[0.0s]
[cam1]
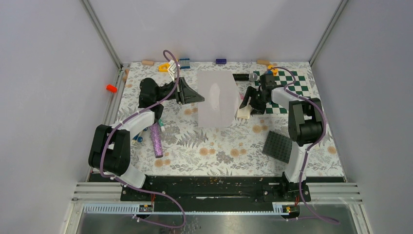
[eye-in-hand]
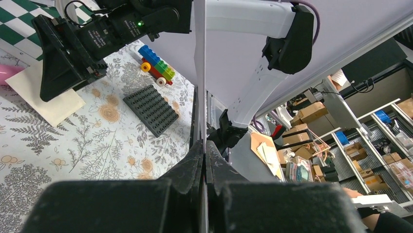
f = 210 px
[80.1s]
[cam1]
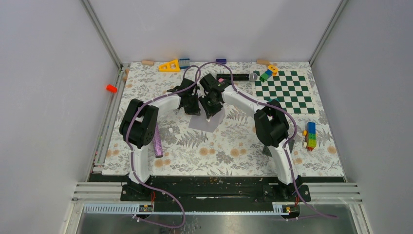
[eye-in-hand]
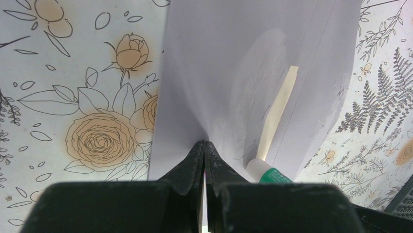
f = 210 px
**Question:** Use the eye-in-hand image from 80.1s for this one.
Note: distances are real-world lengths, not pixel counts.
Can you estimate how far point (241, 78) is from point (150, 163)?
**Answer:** Approximately 8.6 centimetres.

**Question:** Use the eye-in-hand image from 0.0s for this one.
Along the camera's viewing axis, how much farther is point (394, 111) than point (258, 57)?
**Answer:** Approximately 273.9 centimetres.

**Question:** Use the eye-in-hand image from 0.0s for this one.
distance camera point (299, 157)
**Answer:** Approximately 324.5 centimetres.

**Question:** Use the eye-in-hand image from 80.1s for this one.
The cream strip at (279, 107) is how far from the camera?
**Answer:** Approximately 16.4 centimetres.

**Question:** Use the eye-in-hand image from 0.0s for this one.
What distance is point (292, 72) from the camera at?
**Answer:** Approximately 43.5 centimetres.

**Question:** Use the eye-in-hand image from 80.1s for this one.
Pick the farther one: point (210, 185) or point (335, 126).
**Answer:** Point (335, 126).

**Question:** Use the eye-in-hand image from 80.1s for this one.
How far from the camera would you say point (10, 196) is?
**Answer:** Approximately 12.1 centimetres.

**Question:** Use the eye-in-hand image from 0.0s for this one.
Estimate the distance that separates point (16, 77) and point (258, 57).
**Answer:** Approximately 72.4 centimetres.

